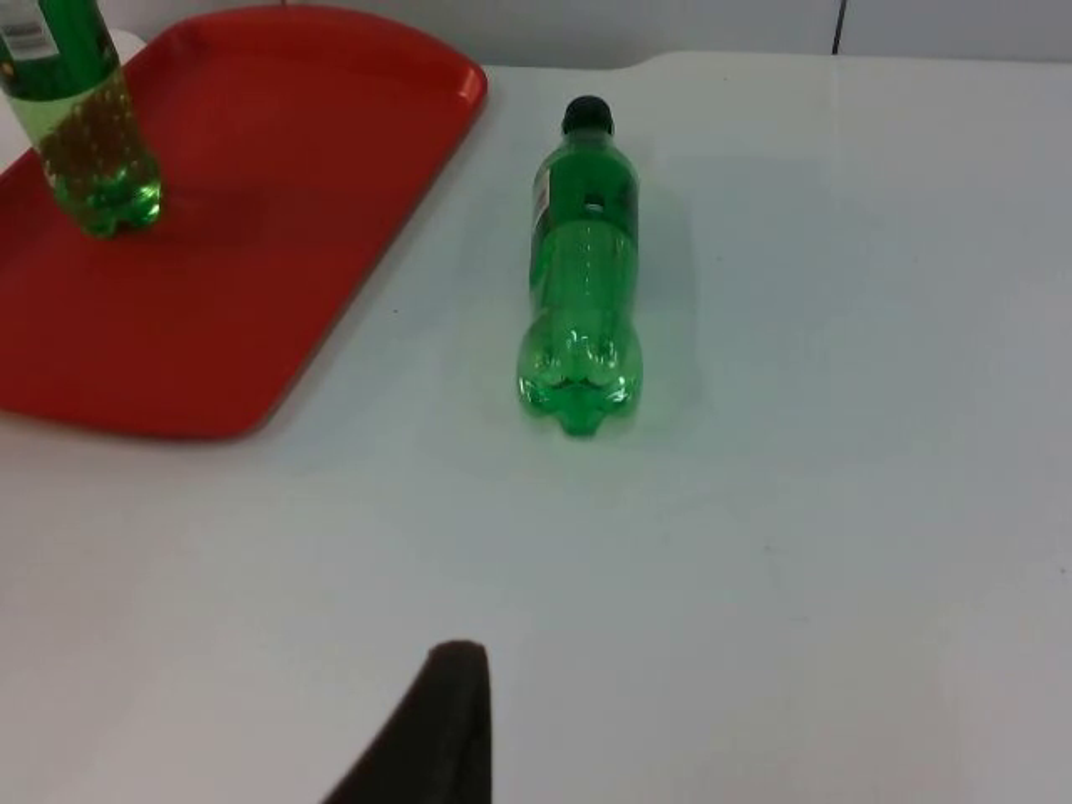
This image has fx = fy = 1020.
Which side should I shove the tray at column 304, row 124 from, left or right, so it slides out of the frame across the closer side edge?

Right.

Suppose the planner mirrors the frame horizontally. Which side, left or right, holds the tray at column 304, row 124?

Right.

